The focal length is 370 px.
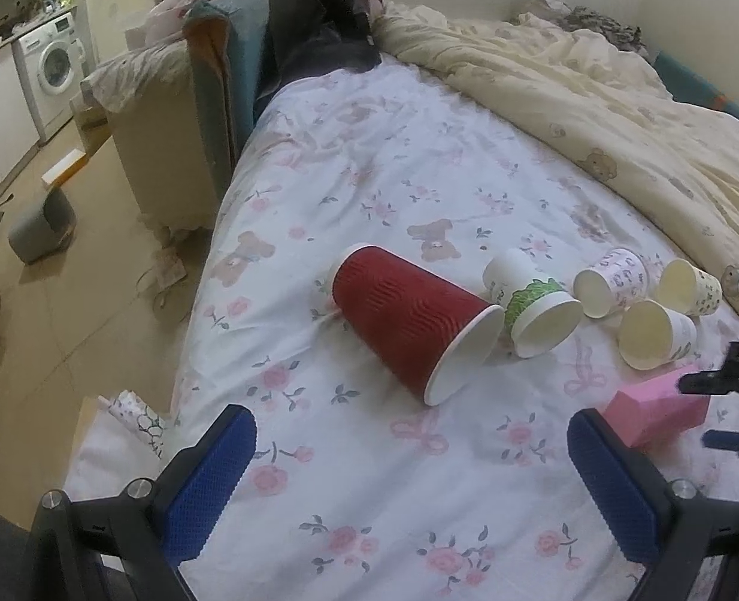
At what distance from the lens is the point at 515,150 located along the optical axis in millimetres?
528

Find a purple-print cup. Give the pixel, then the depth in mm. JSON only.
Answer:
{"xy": [615, 283], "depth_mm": 301}

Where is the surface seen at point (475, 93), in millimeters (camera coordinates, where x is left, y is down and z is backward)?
(-198, -410, -625)

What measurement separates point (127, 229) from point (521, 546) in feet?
4.330

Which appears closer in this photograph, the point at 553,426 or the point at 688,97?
the point at 553,426

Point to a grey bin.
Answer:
(44, 223)

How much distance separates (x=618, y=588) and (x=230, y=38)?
68.3cm

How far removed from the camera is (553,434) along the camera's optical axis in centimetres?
26.3

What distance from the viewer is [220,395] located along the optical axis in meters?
0.244

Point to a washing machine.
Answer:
(58, 64)

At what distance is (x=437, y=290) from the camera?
0.825ft

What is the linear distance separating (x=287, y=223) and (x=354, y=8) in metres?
0.948

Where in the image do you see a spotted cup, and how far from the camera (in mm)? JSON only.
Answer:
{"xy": [693, 286], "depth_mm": 291}

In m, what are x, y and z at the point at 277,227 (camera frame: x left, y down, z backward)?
(0.092, -0.072, -0.355)

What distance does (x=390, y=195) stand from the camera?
41.9 cm

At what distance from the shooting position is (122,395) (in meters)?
0.549

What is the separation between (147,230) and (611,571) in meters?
1.311

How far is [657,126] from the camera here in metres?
0.606

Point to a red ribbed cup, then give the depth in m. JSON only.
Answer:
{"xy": [415, 334], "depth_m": 0.237}

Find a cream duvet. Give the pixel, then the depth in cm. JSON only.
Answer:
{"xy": [648, 118], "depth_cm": 61.9}

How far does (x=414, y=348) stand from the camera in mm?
237

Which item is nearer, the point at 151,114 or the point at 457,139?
the point at 457,139
